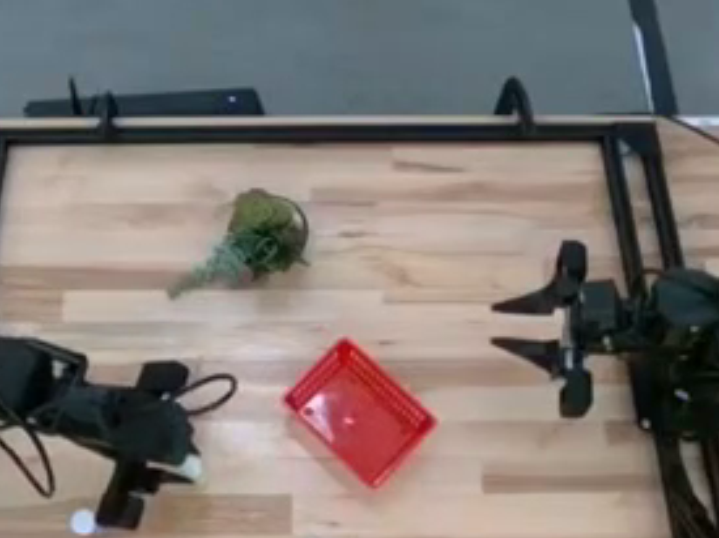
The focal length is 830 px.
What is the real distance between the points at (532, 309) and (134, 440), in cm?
45.4
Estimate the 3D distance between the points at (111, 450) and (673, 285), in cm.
58.0
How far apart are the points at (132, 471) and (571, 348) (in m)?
0.484
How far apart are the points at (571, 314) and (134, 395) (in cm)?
46.3
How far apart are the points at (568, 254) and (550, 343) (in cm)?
10.1
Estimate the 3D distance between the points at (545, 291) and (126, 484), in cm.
49.1
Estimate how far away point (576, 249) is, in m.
0.902
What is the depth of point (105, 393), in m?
0.759
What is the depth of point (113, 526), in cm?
84.5
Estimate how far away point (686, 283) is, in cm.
79.5
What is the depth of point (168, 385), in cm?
90.9
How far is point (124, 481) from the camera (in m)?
0.873
